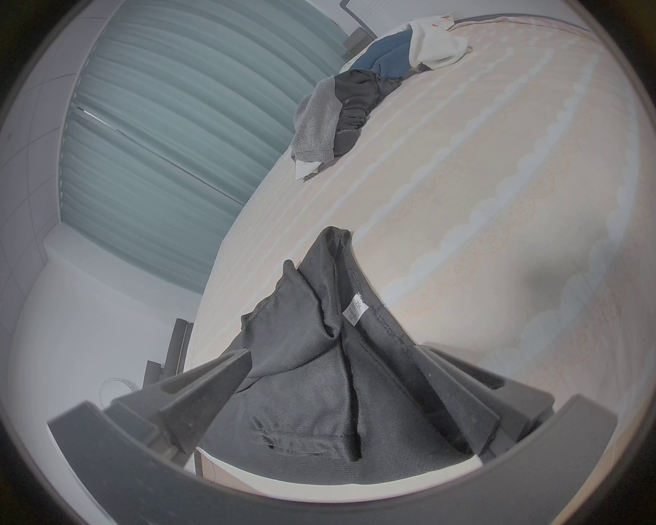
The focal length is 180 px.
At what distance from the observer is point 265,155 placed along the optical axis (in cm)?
130.2

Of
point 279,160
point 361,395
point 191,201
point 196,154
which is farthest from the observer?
point 191,201

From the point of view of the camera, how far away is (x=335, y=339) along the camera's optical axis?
0.428ft

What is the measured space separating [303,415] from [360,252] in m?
0.15

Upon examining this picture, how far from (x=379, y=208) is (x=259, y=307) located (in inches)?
8.00

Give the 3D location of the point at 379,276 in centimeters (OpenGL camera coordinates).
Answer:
(4.2, -1.1, -14.1)

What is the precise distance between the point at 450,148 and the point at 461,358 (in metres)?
0.18

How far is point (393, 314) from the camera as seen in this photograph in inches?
4.64

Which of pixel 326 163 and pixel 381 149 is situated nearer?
pixel 381 149

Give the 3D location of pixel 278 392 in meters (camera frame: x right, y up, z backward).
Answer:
(-0.048, -0.126, -0.146)

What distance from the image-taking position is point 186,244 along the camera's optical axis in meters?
1.68

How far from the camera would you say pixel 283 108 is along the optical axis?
107.8 centimetres

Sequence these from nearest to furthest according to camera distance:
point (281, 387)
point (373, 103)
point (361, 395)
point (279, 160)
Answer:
point (361, 395), point (281, 387), point (373, 103), point (279, 160)

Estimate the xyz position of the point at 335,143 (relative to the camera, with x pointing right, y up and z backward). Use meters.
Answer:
(0.013, 0.215, -0.282)

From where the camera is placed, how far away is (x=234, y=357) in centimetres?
7.7

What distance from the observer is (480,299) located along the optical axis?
0.262 ft

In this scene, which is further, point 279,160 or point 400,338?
point 279,160

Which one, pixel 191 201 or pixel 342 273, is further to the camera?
pixel 191 201

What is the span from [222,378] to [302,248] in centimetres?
20.3

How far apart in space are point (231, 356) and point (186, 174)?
73.57 inches

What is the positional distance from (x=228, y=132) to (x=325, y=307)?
1.65 metres

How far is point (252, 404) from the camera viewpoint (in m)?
0.16

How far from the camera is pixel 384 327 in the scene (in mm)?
116
